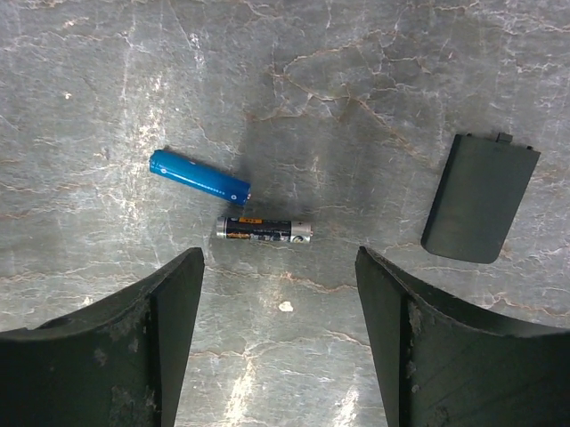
Ignoring sideways offset, the dark battery at (252, 229) is ahead of the fingertips along the approach axis by 0.5 inches.
The axial distance from the jaws to the detached battery cover at (487, 173) is 1.2 inches.
Taken left-right from the claw, the detached battery cover at (487, 173) is located 3.7 inches right.
The approach-axis offset between the TCP and the blue battery at (169, 165) is 1.0 inches.
